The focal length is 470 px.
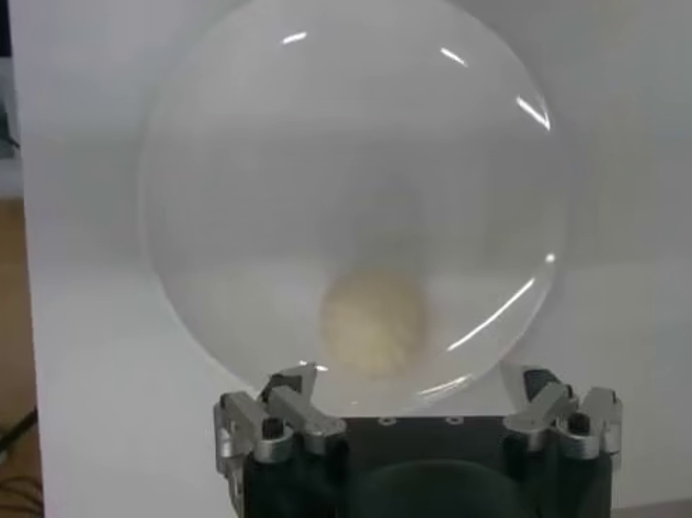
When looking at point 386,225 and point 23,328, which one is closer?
point 386,225

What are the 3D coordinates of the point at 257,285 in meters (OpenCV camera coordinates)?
(-0.065, 0.020, 0.355)

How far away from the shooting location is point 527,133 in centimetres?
35.3

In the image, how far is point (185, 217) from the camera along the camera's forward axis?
347mm

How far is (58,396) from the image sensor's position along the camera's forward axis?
14.09 inches

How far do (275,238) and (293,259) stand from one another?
21 millimetres

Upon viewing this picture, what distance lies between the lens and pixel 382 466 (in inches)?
5.42

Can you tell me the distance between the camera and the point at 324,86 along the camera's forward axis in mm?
350

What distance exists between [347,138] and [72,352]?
0.844 feet

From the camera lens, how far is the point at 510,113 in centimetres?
35.2

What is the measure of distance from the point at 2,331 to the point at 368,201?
3.539ft

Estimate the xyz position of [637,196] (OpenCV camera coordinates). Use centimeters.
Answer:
(24.2, -5.2, 36.3)

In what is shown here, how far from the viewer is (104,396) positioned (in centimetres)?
35.8

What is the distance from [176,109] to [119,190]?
7.4 centimetres

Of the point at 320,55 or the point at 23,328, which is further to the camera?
the point at 23,328

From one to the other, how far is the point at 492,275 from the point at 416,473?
0.252 meters

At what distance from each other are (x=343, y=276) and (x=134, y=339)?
16.1cm

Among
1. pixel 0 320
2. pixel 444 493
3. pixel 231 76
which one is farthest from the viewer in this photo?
pixel 0 320

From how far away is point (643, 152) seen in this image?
0.363 metres

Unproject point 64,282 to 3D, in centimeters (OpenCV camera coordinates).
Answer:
(-20.4, 1.7, 35.6)

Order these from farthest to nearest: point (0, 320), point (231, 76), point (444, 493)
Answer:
1. point (0, 320)
2. point (231, 76)
3. point (444, 493)

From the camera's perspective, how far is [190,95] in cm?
34.0
